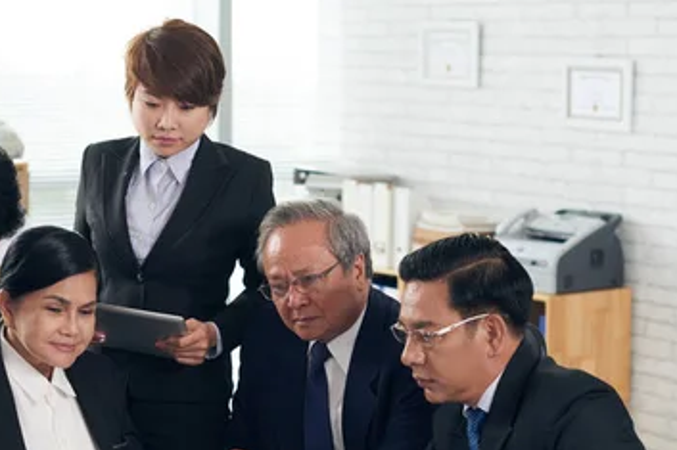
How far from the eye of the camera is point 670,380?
19.8ft

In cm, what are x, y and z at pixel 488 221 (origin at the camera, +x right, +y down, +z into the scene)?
(62, -2, 664)

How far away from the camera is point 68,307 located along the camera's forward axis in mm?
2913

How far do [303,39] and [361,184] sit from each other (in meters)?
1.07

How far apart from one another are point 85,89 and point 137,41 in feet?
11.8

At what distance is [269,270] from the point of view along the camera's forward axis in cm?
329

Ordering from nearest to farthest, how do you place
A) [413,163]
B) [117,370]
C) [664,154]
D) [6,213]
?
[6,213]
[117,370]
[664,154]
[413,163]

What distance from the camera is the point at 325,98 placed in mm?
7576

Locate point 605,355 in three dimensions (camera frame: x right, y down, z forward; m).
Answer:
(1.02, 0.50, 6.12)

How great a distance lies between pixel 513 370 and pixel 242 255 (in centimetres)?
106

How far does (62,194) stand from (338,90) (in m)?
1.38

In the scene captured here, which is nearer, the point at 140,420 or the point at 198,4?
the point at 140,420

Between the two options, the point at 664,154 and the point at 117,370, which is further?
the point at 664,154

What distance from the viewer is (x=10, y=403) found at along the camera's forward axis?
2.87 m

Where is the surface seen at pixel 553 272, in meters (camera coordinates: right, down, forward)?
(0.80, 0.18, 5.94)

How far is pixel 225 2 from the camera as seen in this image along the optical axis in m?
7.38

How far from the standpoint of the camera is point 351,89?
741 centimetres

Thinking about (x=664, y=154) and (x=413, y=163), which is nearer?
(x=664, y=154)

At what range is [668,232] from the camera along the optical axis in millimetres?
6009

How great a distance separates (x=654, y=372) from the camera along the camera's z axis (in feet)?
20.0

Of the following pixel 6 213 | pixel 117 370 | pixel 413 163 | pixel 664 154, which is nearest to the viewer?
pixel 6 213

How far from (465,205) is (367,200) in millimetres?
420

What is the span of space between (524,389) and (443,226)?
384 centimetres
